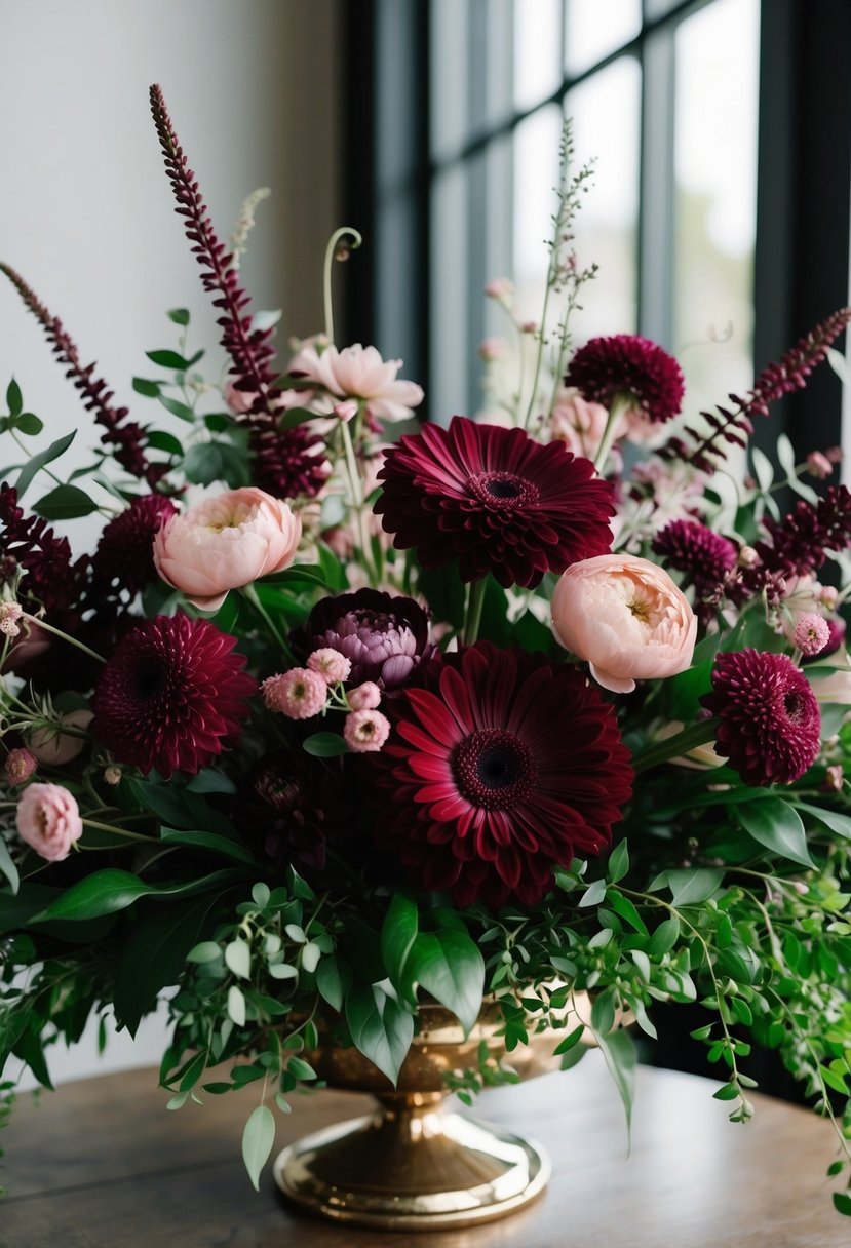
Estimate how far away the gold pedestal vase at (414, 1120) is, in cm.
73.8
